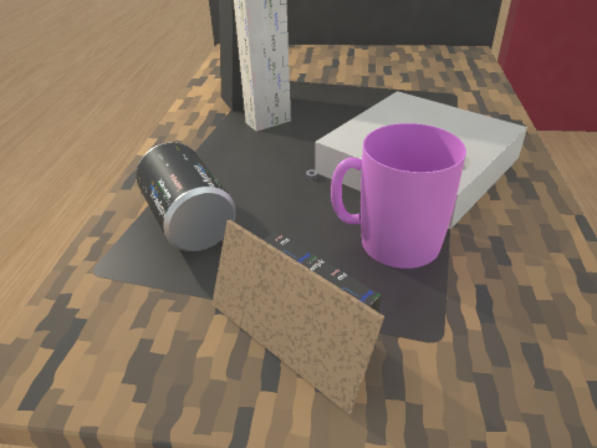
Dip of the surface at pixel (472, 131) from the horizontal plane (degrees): 0°
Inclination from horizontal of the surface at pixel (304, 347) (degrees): 69°
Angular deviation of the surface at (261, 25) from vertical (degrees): 0°
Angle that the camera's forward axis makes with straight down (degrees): 52°
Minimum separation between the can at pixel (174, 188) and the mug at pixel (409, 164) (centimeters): 9.6cm
